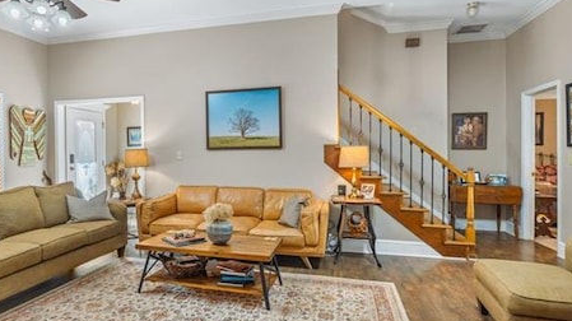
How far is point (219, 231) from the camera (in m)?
3.174
